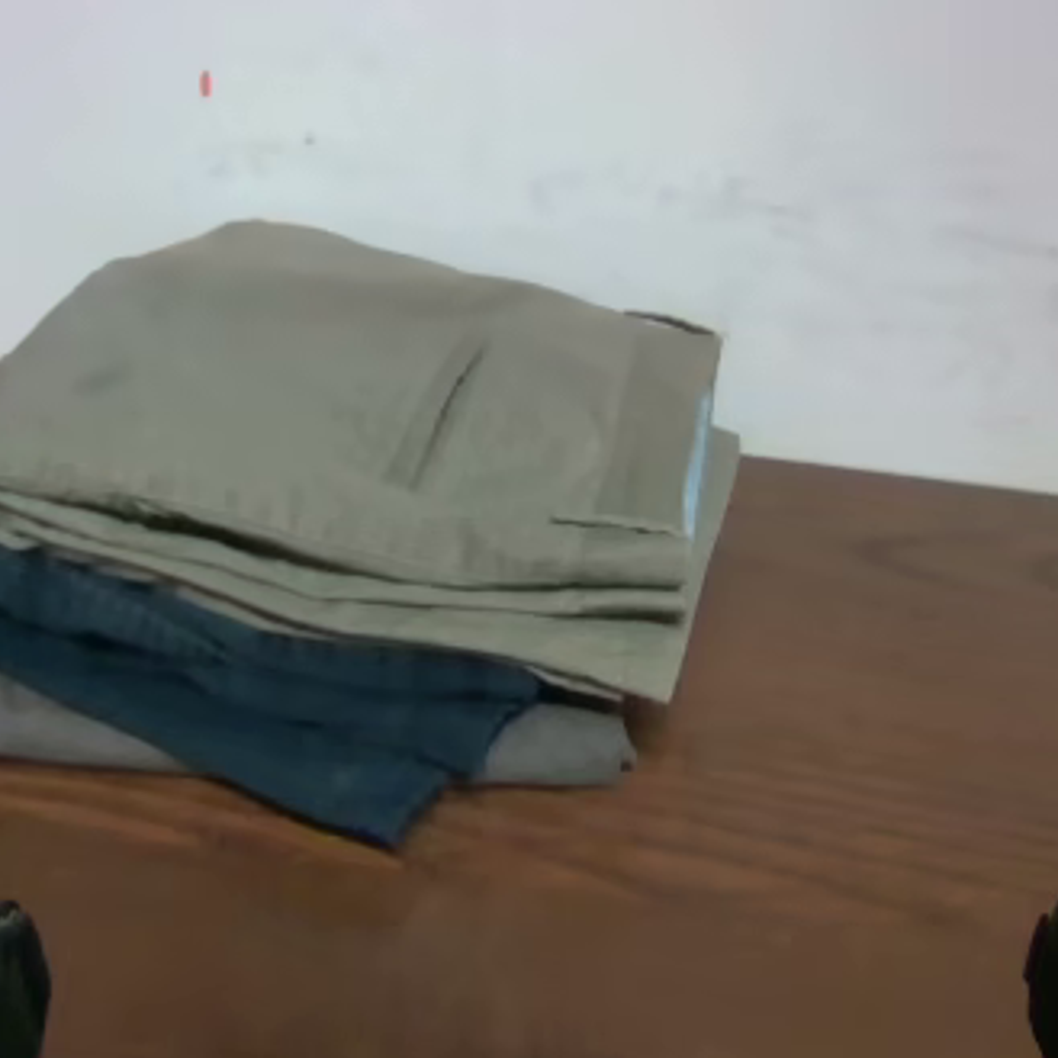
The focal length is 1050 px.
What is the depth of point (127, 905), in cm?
29.5
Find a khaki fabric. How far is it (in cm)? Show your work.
Location: (316, 416)
Opposite edges: (2, 367), (685, 472)
Apparent size = √((685 − 2)² + (472 − 367)²) = 691 px
True size ≈ 26.4 cm
Depth = focal length × true size ÷ apparent size = 1050 × 26.4 ÷ 691 = 40.1 cm
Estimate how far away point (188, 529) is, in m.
0.356
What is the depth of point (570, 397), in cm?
46.2
